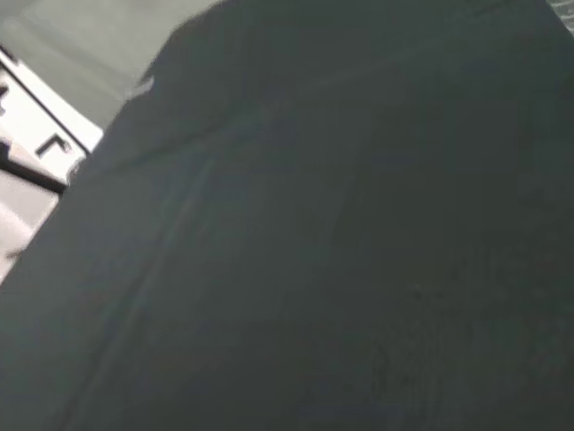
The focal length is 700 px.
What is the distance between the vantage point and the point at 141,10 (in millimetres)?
2157

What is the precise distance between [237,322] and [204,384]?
0.044 metres

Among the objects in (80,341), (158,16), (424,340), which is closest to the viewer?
(424,340)

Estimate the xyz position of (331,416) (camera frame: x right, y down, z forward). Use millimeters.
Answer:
(21, 97, 336)

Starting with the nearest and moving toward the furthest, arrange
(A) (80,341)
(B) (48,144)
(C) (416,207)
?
(C) (416,207) → (A) (80,341) → (B) (48,144)

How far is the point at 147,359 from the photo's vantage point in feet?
1.517

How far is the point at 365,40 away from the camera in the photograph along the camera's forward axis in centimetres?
61.5

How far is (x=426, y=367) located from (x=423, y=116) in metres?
0.207

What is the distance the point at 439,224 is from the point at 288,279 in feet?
0.332

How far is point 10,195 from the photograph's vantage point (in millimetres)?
2985

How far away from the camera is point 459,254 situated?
1.189 feet

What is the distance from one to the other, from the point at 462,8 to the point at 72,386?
1.330 ft

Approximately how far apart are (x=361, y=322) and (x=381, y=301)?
0.61 inches

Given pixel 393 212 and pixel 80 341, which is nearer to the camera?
pixel 393 212

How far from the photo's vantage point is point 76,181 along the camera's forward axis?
0.796 m

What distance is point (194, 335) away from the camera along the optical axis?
0.451 m

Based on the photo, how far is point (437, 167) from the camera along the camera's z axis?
0.426 metres

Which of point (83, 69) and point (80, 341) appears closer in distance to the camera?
point (80, 341)

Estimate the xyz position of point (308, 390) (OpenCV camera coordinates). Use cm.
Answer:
(1.1, 9.0, 35.7)

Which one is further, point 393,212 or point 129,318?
point 129,318

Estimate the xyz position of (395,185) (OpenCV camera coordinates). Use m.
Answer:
(0.068, -0.019, 0.438)

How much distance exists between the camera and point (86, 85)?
250.5cm

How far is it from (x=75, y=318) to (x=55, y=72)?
2123 mm
